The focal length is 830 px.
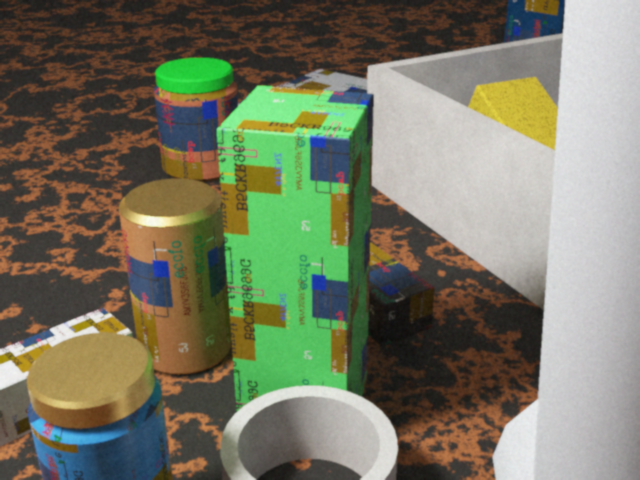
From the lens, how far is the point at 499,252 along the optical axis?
67.0 centimetres

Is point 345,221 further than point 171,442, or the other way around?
point 171,442

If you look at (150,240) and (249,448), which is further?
(150,240)

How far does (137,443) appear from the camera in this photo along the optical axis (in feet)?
1.238

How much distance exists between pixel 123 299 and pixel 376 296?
0.678ft

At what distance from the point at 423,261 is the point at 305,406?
0.841 feet

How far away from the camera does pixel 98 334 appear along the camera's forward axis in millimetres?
403

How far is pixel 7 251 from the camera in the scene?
0.722 m

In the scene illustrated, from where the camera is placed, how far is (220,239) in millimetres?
540

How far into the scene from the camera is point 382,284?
601 mm

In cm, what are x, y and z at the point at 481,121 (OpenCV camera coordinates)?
(12.8, -9.4, 65.7)

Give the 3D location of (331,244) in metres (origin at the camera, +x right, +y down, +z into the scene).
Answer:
(0.006, 0.002, 0.435)

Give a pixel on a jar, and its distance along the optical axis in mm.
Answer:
(193, 115), 805 mm

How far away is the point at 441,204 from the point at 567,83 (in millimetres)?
501

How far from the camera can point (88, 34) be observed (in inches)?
53.35

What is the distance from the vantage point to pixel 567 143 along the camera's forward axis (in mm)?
237

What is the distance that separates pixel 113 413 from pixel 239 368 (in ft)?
0.437

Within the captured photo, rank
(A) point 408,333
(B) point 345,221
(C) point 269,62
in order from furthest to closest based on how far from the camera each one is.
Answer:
(C) point 269,62, (A) point 408,333, (B) point 345,221

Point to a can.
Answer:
(178, 273)
